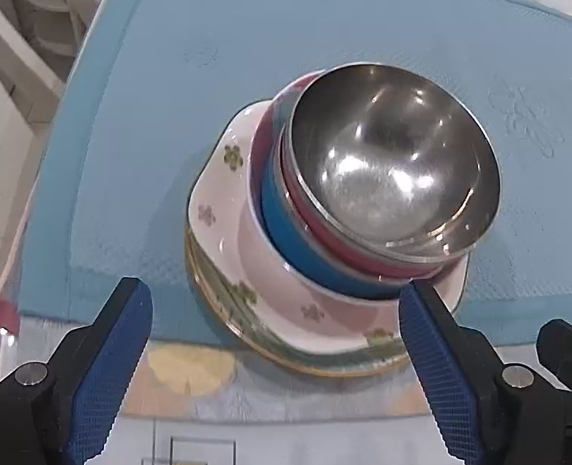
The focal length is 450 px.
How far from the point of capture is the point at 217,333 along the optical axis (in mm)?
283

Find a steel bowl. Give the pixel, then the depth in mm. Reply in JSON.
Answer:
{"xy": [386, 157], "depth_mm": 246}

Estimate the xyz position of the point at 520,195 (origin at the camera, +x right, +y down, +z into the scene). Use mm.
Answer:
(218, -28, 376)

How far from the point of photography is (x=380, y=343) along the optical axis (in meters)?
0.25

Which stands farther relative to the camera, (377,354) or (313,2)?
(313,2)

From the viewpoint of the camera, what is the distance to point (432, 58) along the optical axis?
44.0cm

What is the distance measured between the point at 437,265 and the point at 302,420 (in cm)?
14.5

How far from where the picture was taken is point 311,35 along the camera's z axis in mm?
423

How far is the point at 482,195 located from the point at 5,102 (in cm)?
44.5

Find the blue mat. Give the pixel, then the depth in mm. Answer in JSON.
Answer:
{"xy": [350, 33], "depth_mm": 435}

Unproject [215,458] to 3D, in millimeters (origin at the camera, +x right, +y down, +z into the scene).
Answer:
(-43, 146, 259)

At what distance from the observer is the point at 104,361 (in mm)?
87

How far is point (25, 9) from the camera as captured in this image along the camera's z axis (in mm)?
1088

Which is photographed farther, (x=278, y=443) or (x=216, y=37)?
(x=216, y=37)

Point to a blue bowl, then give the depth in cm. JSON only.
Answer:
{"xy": [306, 252], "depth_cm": 21.2}

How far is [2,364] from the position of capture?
0.25m

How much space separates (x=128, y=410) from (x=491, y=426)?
247 mm

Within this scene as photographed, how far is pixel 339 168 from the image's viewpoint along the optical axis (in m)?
0.23

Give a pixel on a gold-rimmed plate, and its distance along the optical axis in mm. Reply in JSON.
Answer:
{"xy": [328, 364], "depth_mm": 250}

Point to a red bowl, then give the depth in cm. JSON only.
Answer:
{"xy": [342, 245], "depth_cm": 19.4}

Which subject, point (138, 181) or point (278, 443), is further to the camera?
point (138, 181)

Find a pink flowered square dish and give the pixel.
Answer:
(269, 267)

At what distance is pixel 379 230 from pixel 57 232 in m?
0.22
